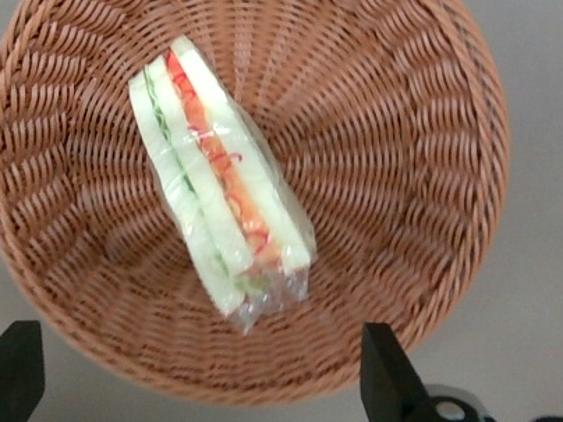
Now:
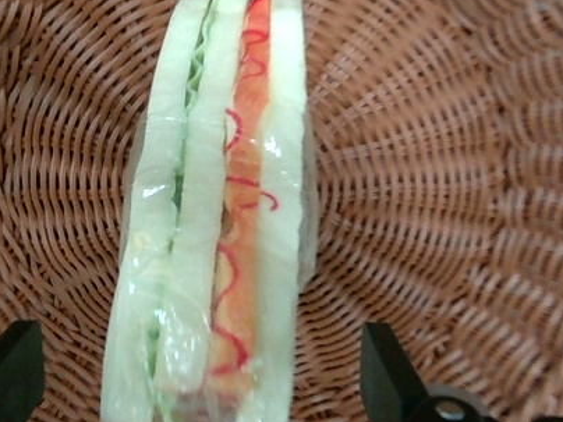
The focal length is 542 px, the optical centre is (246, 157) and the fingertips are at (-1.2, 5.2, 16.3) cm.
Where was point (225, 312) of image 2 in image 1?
[246, 223]
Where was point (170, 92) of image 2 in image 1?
[154, 139]
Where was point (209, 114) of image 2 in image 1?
[180, 135]
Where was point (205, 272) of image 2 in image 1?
[226, 212]
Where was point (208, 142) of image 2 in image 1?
[189, 150]
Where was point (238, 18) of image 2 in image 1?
[165, 74]
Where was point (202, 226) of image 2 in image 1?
[211, 192]
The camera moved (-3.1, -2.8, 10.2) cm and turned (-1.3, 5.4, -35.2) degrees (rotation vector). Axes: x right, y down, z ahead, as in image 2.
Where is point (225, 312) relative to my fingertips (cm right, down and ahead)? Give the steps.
Match in image 1: (246, 223)
Lens distortion: small
Without the rotation = (246, 223) rotated by (1.3, -5.4, 35.2) degrees = (163, 184)
Parallax in y = 184 - 312 = -128 px
Pixels from centre = 184 - 157 = 27 px
Depth = (focal length × move down - pixels from centre × move ahead) / parallax = (542 × (-2.8) - 27 × 10.2) / (-128) = (-1517.6 - 275.4) / (-128) = -1793 / (-128) = 14.0 cm
Right of the camera = (x - centre x) × depth / focal length = (225 - 246) × 14.0 / 542 = -0.5 cm
Down from the camera = (y - centre y) × depth / focal length = (312 - 157) × 14.0 / 542 = 4.0 cm
Offset = (right, down, depth) - fingertips = (-0.5, 4.0, 14.0) - (-1.2, 5.2, 16.3) = (0.7, -1.2, -2.3) cm
Between the fingers? maybe
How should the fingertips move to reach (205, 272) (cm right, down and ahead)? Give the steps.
Match in image 1: (226, 212)
Lens distortion: small
Without the rotation = (226, 212) rotated by (1.3, -5.4, 35.2) degrees = (153, 164)
Parallax in y = 164 - 272 = -108 px
Pixels from centre = 164 - 157 = 7 px
Depth = (focal length × move down - pixels from centre × move ahead) / parallax = (542 × (-2.8) - 7 × 10.2) / (-108) = (-1517.6 - 71.4) / (-108) = -1589 / (-108) = 14.7 cm
Right of the camera = (x - centre x) × depth / focal length = (205 - 246) × 14.7 / 542 = -1.1 cm
Down from the camera = (y - centre y) × depth / focal length = (272 - 157) × 14.7 / 542 = 3.1 cm
Offset = (right, down, depth) - fingertips = (-1.1, 3.1, 14.7) - (-1.2, 5.2, 16.3) = (0.1, -2.1, -1.6) cm
Between the fingers? no
